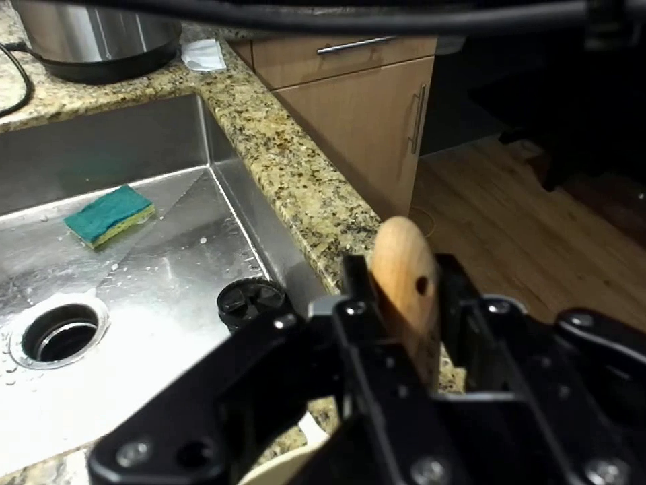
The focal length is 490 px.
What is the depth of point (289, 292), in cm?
61.5
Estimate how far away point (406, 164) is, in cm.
142.4
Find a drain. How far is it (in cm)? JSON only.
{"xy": [60, 329], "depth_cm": 64.4}
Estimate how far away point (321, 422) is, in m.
0.377
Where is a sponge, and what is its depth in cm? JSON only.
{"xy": [120, 209], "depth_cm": 74.7}
